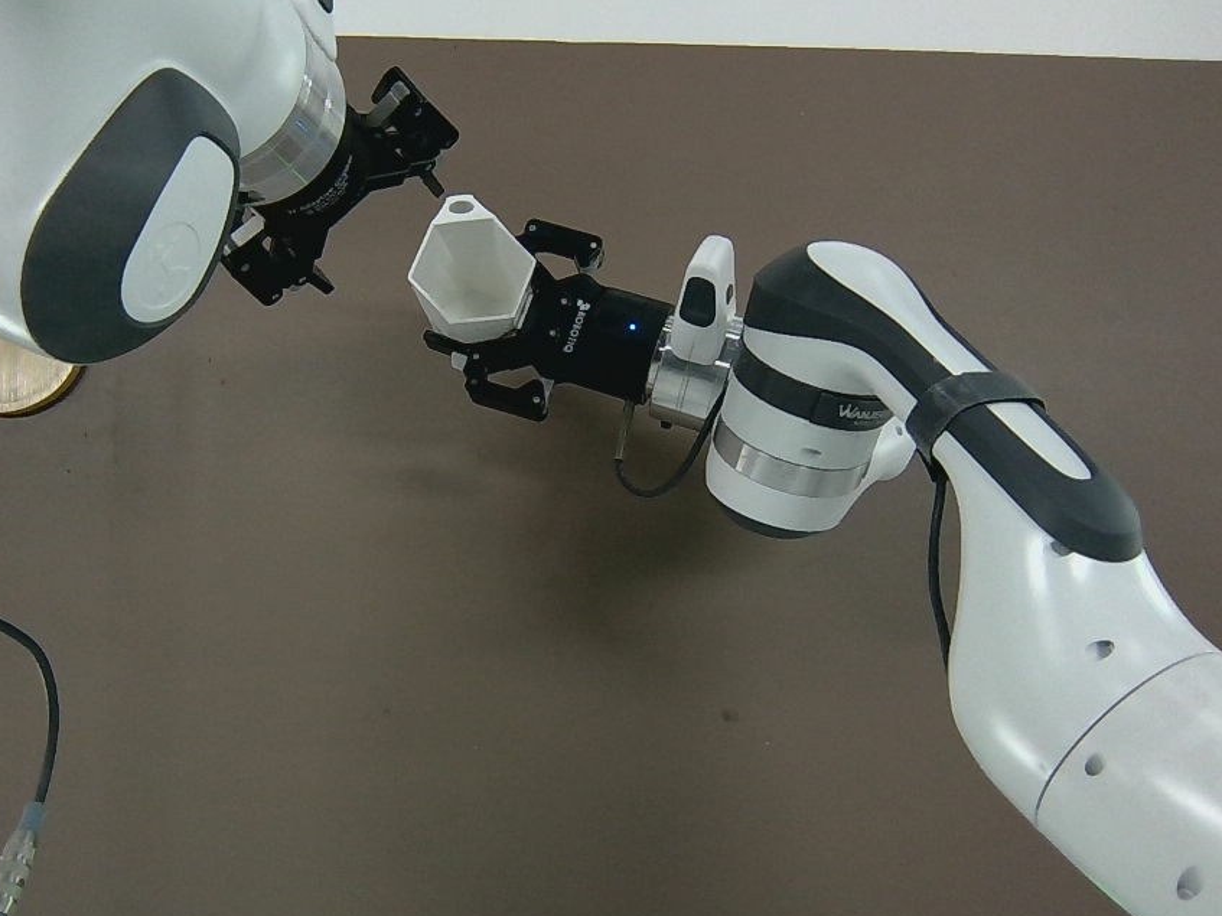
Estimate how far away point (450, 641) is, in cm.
84.3
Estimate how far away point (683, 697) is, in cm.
84.0
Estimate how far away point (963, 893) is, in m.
0.822
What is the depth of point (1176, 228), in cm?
87.8
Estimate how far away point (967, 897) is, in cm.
82.2
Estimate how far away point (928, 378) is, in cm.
48.4
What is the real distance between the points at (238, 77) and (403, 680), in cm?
56.5
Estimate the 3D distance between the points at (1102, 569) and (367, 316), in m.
0.631
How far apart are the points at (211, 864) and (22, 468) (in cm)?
37.5
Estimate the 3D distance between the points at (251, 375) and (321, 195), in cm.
41.2
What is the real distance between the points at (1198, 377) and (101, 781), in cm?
100.7
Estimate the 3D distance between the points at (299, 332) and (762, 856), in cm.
60.2
